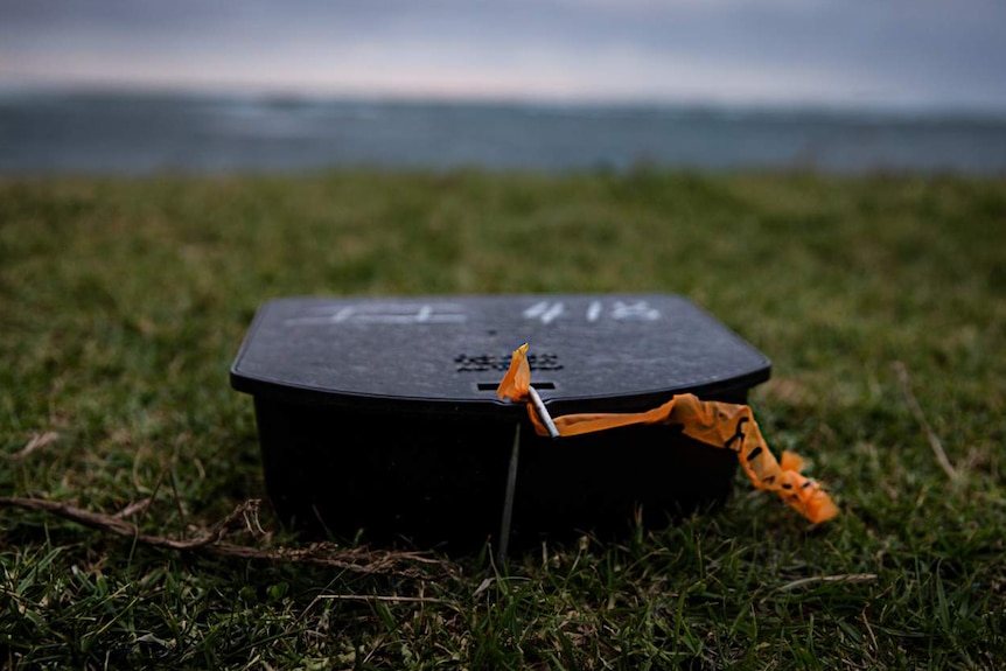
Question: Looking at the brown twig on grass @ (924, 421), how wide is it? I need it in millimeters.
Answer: 4 mm

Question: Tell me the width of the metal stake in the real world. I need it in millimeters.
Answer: 4 mm

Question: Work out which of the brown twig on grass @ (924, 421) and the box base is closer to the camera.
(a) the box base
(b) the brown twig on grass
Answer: (a)

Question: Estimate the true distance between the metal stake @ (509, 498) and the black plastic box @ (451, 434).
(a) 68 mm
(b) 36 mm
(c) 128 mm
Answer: (b)

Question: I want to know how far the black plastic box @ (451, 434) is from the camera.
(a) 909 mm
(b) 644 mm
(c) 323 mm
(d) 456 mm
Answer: (d)

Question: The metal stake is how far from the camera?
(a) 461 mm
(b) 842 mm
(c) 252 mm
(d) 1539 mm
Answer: (a)

